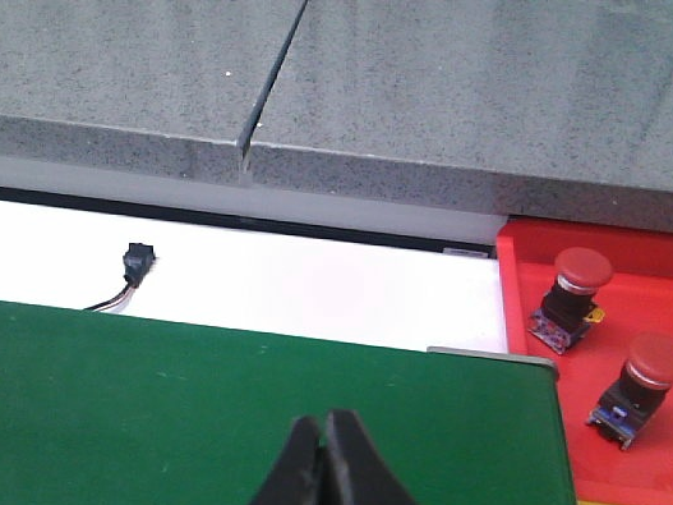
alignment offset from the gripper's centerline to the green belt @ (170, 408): Left: 8.7 cm, down: 11.2 cm.
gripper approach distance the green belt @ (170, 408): 20.6 cm.
